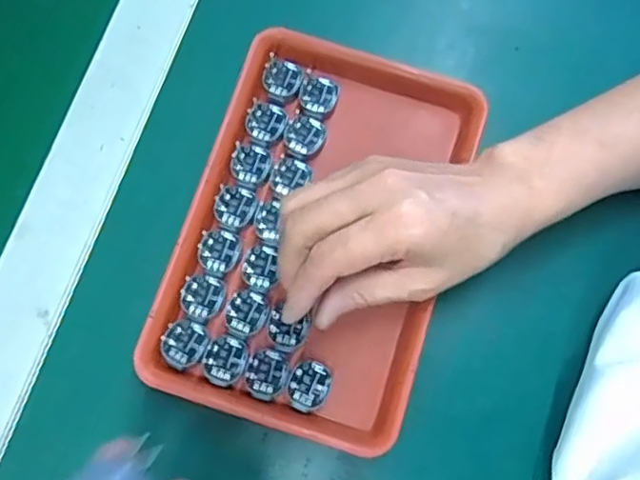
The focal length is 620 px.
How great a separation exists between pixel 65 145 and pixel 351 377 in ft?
0.78

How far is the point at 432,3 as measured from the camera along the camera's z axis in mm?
439

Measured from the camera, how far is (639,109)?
353 millimetres

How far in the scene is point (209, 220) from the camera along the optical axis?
382 mm

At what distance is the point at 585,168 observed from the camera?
0.34 meters

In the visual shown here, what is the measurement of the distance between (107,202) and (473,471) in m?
0.30

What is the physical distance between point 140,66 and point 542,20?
0.28m

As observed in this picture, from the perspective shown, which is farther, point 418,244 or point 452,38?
point 452,38

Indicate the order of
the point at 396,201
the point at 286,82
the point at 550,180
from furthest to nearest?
the point at 286,82 > the point at 550,180 > the point at 396,201

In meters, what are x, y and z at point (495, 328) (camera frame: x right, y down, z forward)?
(0.118, 0.059, 0.418)

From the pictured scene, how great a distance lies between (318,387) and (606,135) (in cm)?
21.7

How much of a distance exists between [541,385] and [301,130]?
0.752 feet

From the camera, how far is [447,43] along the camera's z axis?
0.43m

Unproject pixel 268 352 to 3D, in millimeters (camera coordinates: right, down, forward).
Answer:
(-31, 67, 371)

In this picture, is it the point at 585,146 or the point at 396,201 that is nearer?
the point at 396,201

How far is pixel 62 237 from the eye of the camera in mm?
396

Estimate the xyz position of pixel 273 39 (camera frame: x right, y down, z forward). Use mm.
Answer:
(-30, -130, 405)

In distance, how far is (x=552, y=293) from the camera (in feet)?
1.33

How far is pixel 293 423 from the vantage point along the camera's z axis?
35.9 centimetres

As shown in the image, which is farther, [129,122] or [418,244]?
[129,122]

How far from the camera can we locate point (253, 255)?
0.38 metres

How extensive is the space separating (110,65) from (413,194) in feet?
0.80

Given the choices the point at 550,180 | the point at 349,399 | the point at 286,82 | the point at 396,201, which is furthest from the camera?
the point at 286,82
